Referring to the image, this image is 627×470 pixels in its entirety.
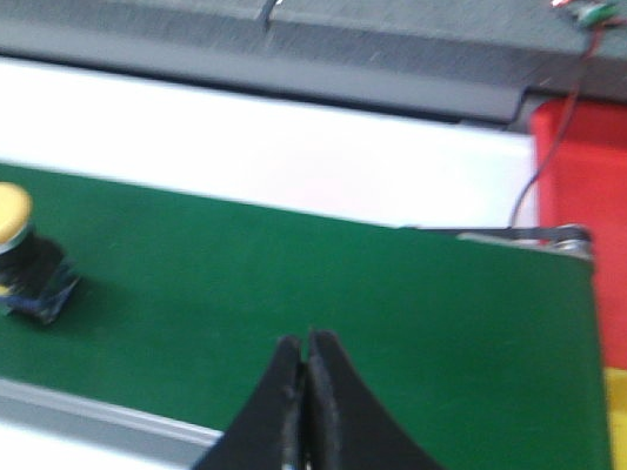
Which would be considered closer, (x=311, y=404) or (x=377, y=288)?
(x=311, y=404)

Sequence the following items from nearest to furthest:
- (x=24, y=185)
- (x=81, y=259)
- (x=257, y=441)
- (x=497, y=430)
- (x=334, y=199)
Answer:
(x=257, y=441)
(x=497, y=430)
(x=81, y=259)
(x=24, y=185)
(x=334, y=199)

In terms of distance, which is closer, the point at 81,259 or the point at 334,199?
the point at 81,259

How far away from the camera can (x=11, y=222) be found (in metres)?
0.272

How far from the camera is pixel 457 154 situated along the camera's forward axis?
0.503 m

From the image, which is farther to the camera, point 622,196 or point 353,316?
point 622,196

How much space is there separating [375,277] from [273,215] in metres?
0.077

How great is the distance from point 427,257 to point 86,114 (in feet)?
1.200

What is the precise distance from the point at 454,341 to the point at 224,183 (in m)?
0.247

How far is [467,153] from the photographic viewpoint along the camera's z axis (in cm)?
50.4

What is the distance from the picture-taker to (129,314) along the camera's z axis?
0.319 m

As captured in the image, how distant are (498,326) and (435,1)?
299 millimetres

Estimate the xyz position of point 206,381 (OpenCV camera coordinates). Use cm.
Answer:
(-5.4, 7.4, 29.5)

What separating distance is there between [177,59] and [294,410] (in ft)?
1.714

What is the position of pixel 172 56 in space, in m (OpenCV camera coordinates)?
(-0.136, -0.172, 0.553)

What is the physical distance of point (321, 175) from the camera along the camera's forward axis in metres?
0.487

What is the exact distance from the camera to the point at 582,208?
1.515 feet

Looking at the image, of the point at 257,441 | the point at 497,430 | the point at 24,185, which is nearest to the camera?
the point at 257,441

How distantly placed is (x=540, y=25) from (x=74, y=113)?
415mm

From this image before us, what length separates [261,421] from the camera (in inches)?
3.25

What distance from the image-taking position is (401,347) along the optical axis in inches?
12.13

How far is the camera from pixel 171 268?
13.36 inches

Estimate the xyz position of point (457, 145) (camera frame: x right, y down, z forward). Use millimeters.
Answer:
(126, -79, 511)
